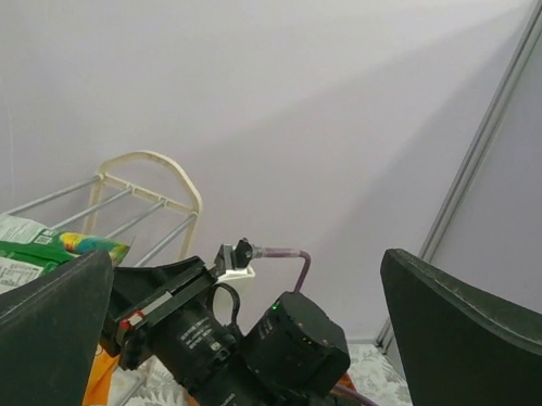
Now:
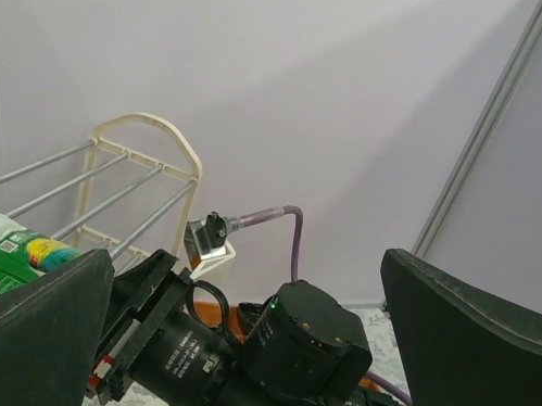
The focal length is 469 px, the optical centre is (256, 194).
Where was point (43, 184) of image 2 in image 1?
[49, 217]
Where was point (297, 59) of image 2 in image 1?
[291, 102]
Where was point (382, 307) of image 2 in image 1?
[376, 343]
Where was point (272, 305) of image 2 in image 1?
moved
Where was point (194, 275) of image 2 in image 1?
moved
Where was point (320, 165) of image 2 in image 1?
[314, 202]
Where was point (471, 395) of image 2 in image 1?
on the gripper
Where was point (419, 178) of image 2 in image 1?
[409, 215]
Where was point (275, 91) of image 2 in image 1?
[271, 132]
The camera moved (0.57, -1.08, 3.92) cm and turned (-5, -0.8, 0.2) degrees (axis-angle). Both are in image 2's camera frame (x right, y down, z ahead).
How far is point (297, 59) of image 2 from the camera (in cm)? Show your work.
In image 1: (291, 102)
Lens distortion: small
With the camera's turn undone = (291, 102) rotated by (5, 0.8, -0.2) degrees = (298, 58)
Parallax in x = 298 - 297 = 1 px, too small to triangulate
Depth ≈ 84.2 cm
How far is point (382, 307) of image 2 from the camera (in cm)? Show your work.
In image 1: (376, 343)
Lens distortion: small
With the camera's turn undone = (376, 343) rotated by (5, 0.8, -0.2) degrees = (381, 299)
Parallax in y = 299 - 307 = -8 px, too small to triangulate
Depth ≈ 125.7 cm
